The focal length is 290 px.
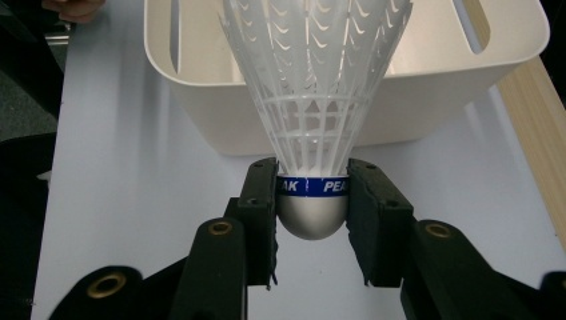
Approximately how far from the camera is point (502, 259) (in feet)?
0.924

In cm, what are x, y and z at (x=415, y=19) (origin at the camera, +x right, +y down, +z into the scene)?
(15.0, -15.8, 32.3)

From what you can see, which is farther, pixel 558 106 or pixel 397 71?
pixel 558 106

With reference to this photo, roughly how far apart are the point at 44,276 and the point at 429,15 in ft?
1.487

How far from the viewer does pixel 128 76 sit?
333 millimetres

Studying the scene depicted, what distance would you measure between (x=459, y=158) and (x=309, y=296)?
0.218 meters

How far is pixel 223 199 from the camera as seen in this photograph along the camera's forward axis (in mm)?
292

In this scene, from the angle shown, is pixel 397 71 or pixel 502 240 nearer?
pixel 502 240

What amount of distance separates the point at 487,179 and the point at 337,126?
1.026 ft

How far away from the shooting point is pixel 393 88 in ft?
0.612

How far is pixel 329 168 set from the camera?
8.0cm

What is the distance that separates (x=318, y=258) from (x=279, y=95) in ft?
0.771

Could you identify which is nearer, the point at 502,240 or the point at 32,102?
the point at 502,240

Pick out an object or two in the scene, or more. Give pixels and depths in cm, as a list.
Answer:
- white plastic shuttlecock (313,87): 6.9 cm

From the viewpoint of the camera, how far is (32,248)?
1.025 ft

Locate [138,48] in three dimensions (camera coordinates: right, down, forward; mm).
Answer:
(-173, -133, 346)

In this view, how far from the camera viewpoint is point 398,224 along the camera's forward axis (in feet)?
0.227

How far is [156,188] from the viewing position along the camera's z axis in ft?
0.962
